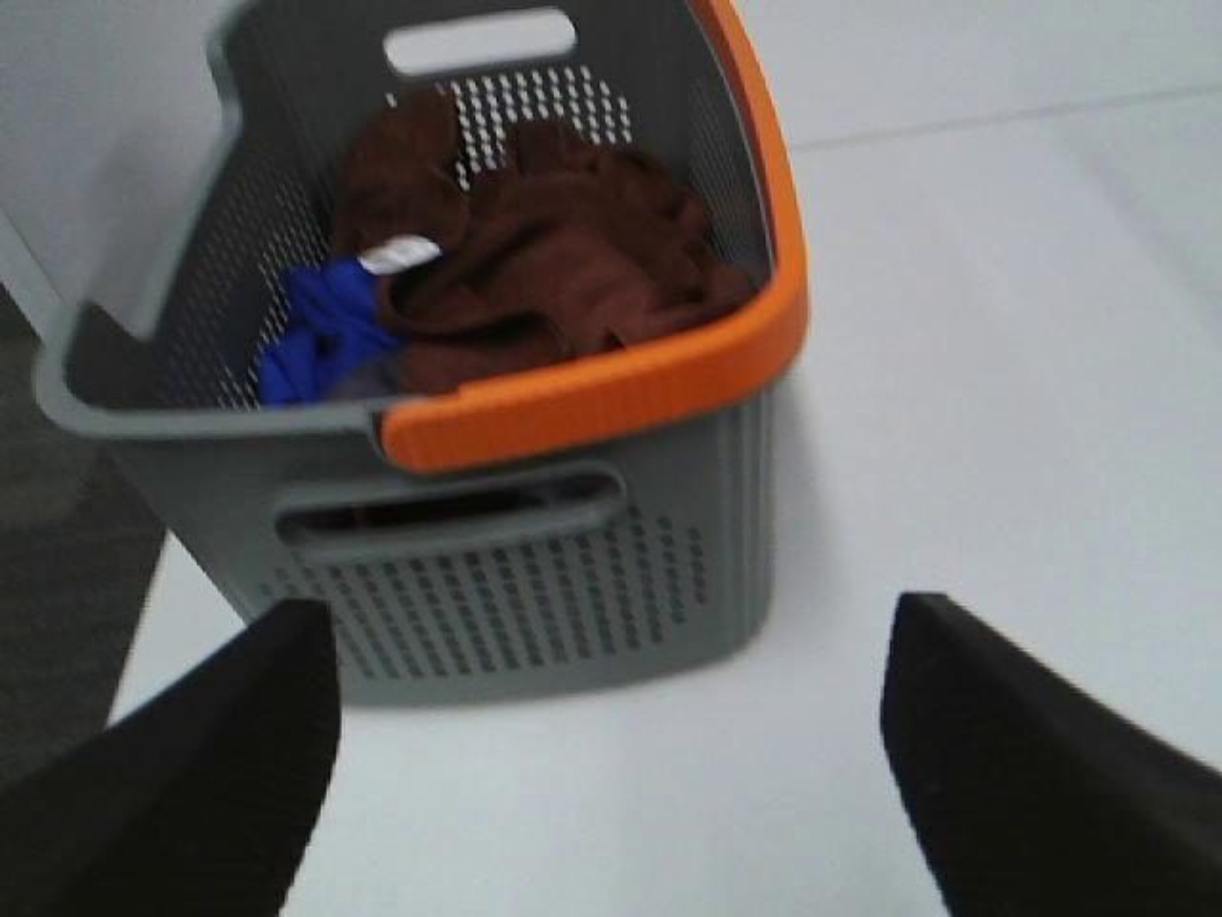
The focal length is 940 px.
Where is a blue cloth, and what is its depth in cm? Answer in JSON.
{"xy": [325, 337], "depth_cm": 49.6}
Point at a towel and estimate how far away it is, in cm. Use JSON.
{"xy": [554, 258], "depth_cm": 49.1}
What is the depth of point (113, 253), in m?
0.586
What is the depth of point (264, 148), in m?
0.531
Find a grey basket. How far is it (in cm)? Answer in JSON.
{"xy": [575, 574], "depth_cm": 36.0}
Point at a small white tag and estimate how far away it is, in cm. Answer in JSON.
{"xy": [398, 253], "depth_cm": 46.7}
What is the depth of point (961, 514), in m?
0.470
